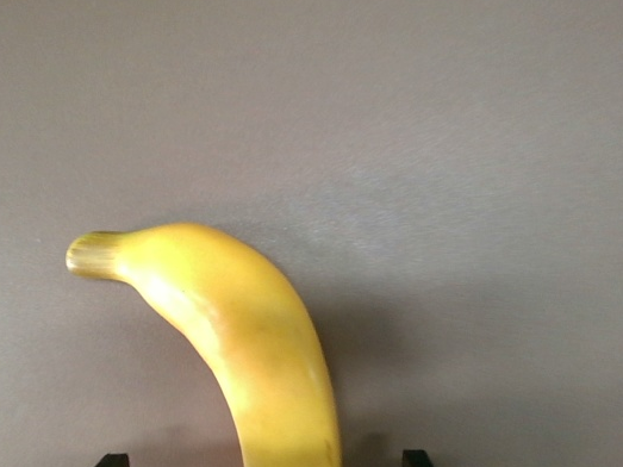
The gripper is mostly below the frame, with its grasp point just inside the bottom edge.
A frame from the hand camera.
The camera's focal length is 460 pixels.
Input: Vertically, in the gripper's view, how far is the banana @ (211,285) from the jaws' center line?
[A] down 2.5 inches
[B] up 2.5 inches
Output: B
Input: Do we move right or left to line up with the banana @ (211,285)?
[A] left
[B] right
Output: A
